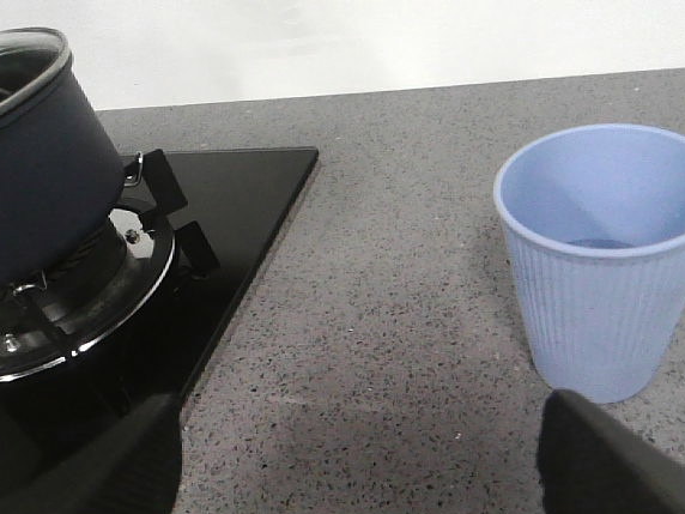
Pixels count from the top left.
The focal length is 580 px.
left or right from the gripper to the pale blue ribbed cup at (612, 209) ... right
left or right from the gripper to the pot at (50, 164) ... left
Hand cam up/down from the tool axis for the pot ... up
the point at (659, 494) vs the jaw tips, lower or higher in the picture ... lower
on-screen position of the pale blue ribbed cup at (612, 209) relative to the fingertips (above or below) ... above
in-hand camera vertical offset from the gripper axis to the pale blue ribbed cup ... 0.5 centimeters up
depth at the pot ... 31.7 centimeters
